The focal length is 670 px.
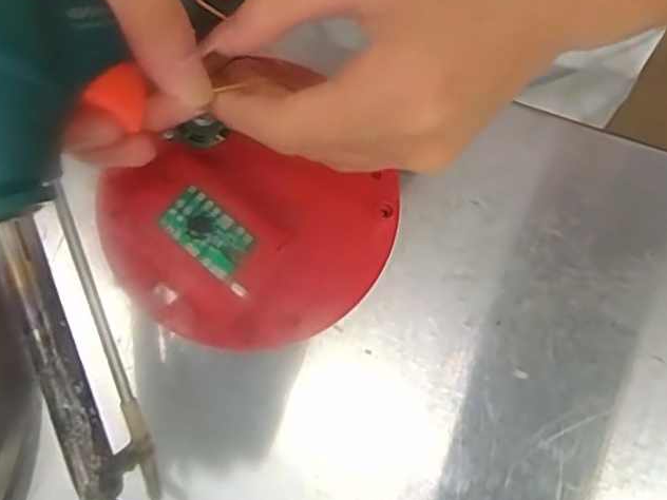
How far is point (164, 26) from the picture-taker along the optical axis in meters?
0.206

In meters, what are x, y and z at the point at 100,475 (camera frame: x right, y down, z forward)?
(-0.066, 0.063, 0.188)

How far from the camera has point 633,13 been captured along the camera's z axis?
0.760 ft

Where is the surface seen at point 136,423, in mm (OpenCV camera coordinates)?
(-61, 53, 207)

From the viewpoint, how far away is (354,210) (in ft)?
0.929

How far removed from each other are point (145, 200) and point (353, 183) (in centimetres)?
8.8

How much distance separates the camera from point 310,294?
0.274 metres

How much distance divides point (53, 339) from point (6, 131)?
59 mm

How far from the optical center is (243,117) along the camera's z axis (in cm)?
21.8

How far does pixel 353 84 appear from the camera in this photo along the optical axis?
196mm

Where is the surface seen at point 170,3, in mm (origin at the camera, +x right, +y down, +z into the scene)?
(-53, -80, 206)

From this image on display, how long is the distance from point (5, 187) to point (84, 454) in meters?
0.078

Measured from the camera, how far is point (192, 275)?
0.264 meters

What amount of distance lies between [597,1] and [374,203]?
0.364 feet

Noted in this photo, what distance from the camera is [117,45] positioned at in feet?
0.696

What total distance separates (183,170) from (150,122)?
3.9cm

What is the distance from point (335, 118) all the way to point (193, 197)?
84 millimetres

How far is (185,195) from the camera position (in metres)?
0.258
